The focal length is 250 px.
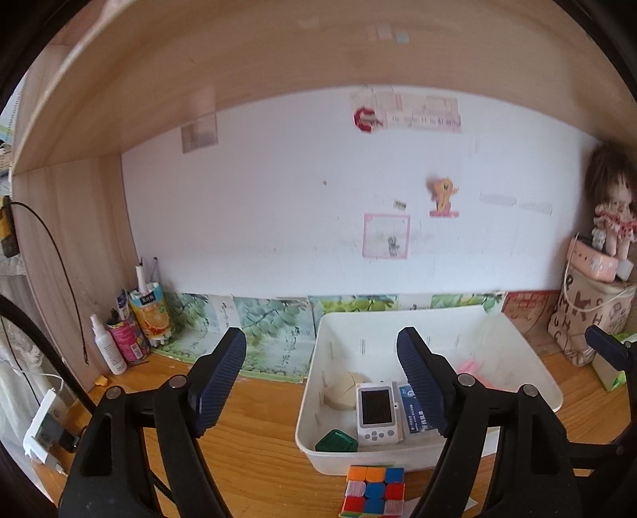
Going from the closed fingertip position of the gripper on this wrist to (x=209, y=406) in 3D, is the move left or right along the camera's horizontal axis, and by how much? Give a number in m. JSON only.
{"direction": "left", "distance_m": 0.037}

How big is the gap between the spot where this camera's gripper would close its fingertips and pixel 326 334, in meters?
0.259

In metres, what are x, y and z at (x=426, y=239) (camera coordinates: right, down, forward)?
(0.167, -0.042, 0.354)

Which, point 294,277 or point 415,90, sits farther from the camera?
point 294,277

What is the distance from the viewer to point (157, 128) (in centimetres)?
33.7

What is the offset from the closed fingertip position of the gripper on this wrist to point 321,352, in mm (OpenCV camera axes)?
(4, 89, 206)

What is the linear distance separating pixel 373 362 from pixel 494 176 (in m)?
0.368

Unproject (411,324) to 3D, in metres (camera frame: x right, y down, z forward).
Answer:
(0.153, 0.095, 0.376)

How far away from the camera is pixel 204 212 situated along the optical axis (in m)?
0.402

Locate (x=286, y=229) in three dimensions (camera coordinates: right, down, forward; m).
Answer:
(-0.052, -0.060, 0.388)

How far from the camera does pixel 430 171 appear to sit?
0.316 meters

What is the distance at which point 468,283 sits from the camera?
364 mm

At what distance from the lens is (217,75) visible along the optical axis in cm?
25.9

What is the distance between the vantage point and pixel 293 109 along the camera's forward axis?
315mm

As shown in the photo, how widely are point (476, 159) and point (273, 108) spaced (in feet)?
1.064

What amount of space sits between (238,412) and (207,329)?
251mm

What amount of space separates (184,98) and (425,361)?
1.475 feet

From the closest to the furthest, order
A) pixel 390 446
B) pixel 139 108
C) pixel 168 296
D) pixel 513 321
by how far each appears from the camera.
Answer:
1. pixel 390 446
2. pixel 139 108
3. pixel 513 321
4. pixel 168 296

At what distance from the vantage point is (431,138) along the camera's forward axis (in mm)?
297

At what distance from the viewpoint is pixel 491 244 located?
1.094 feet

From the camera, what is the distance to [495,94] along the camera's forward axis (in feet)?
0.786

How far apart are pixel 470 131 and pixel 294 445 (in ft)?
1.661

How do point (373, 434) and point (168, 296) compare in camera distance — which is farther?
point (168, 296)

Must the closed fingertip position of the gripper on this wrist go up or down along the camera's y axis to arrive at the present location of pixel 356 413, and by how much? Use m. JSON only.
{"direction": "down", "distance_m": 0.160}

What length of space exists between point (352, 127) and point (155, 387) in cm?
54.7

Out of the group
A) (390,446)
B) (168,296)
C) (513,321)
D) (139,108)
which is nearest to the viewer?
(390,446)

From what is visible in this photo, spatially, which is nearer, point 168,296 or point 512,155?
point 512,155
